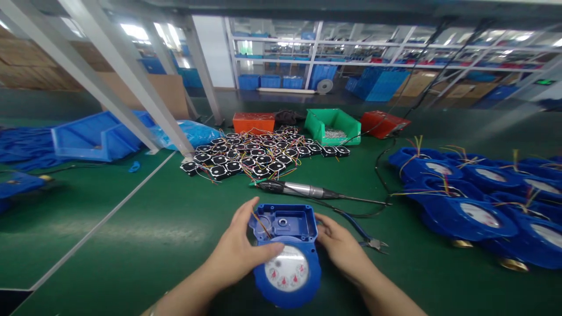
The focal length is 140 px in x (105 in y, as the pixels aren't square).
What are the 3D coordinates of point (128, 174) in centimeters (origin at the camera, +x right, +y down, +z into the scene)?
(-42.5, 6.3, 40.5)

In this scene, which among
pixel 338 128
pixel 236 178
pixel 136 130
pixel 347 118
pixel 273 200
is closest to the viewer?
pixel 273 200

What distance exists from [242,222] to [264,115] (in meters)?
0.52

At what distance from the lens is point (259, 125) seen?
22.12 inches

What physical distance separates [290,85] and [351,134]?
4366mm

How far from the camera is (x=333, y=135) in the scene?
0.57 m

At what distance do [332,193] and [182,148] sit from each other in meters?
0.47

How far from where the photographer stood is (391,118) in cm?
59.9

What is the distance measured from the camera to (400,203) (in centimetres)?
35.4

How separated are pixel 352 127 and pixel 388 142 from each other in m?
0.23

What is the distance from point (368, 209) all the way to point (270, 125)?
1.567 ft

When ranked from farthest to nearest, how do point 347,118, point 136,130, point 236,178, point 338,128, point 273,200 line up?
1. point 338,128
2. point 347,118
3. point 136,130
4. point 236,178
5. point 273,200

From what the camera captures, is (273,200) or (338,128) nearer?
(273,200)

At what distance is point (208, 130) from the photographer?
21.15 inches

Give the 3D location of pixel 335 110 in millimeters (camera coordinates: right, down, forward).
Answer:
(275, -289, 634)

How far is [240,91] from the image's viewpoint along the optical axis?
4.48 metres

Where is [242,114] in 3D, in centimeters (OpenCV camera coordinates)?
(-13.4, -23.9, 57.6)

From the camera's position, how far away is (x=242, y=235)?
18.9 cm

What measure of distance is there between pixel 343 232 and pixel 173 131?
1.611 feet

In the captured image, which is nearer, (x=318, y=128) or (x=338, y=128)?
(x=318, y=128)

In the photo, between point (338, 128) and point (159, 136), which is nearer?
point (159, 136)

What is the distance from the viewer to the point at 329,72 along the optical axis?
3.62 metres

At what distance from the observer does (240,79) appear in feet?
14.06
